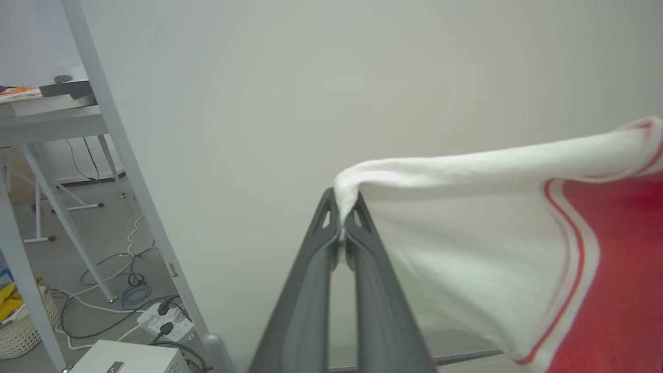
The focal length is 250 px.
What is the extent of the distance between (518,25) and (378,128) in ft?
0.73

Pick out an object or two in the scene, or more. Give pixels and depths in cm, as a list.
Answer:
- bare grey wall [363, 77]: 34.5 cm

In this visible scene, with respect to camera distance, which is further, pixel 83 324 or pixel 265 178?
pixel 83 324

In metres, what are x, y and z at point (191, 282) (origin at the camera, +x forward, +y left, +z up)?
(0.491, 0.273, -0.206)

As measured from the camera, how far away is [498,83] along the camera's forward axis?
0.35 meters

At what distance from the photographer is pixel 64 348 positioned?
0.79m

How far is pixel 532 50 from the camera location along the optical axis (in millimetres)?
330

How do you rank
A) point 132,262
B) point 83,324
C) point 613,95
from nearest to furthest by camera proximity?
point 613,95, point 83,324, point 132,262

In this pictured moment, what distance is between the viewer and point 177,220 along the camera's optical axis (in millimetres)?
439

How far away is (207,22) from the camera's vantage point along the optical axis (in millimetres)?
321

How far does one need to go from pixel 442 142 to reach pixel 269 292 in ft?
1.37

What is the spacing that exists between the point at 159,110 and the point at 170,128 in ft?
0.09

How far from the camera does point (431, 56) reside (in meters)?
0.33

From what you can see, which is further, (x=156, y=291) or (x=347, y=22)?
(x=156, y=291)

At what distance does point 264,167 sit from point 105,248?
1543 millimetres

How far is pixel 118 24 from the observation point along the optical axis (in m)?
0.32

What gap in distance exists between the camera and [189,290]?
1.639ft

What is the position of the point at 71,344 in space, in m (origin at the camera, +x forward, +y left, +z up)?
(0.806, 0.893, -0.573)
